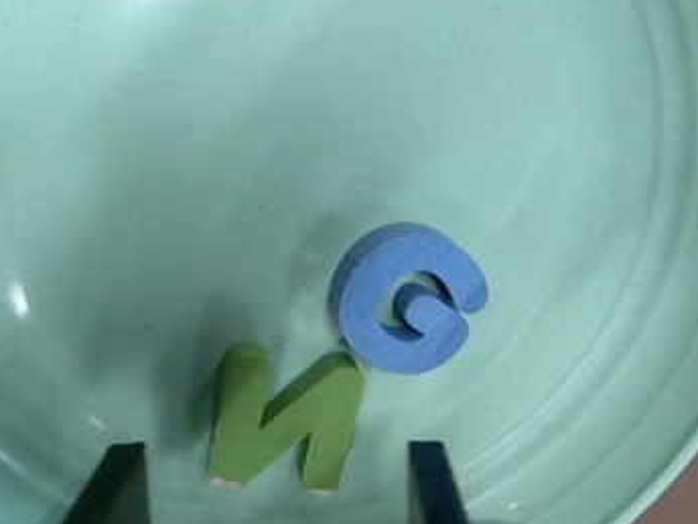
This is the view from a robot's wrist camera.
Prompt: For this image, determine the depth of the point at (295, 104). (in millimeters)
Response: Close to 156 mm.

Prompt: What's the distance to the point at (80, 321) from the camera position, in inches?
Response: Looks like 6.3 in.

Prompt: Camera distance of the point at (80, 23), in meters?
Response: 0.142 m, roughly.

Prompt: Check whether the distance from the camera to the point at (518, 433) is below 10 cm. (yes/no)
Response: No.

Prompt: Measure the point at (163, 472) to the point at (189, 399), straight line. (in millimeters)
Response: About 17 mm apart.

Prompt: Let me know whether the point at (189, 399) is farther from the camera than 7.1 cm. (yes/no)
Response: Yes.

